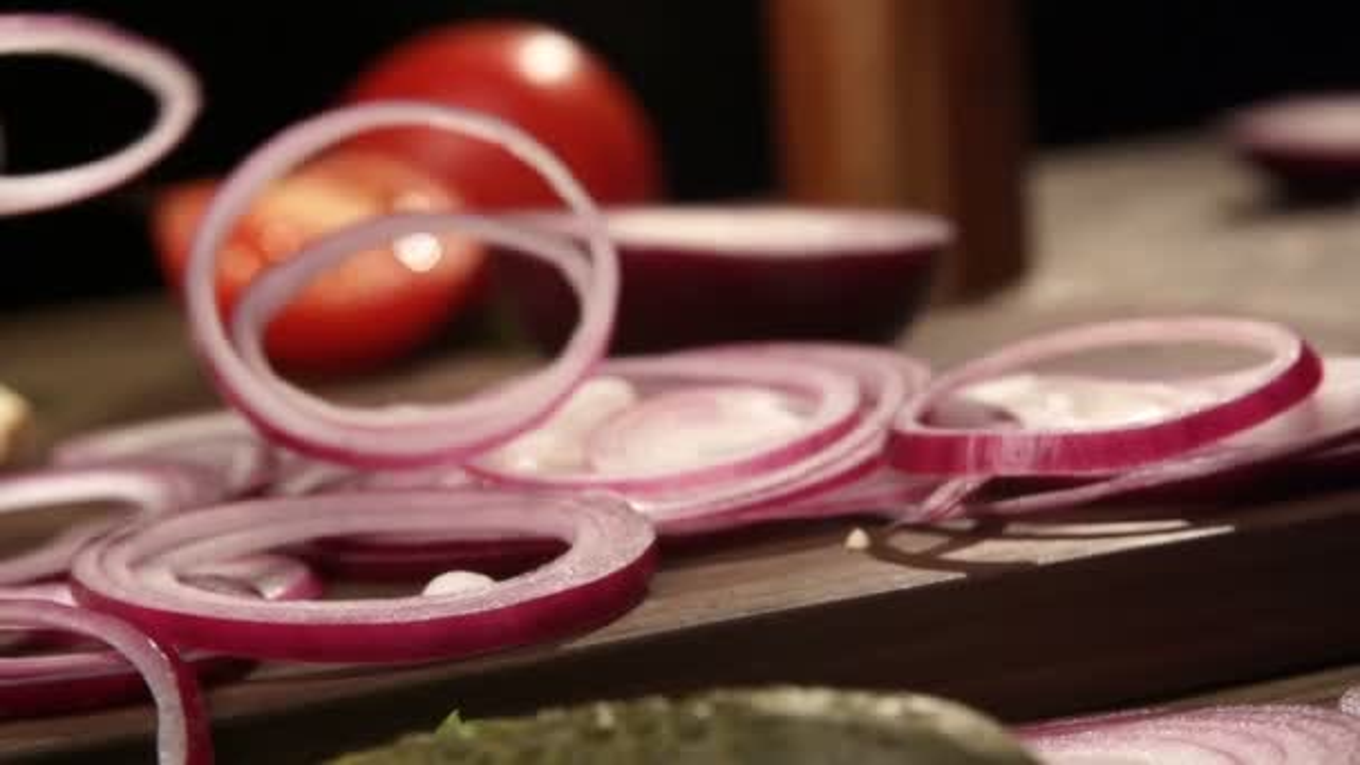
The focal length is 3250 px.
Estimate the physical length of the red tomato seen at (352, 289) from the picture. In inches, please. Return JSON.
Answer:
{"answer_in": 2.4}
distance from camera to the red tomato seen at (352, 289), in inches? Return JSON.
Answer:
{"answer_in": 23.3}
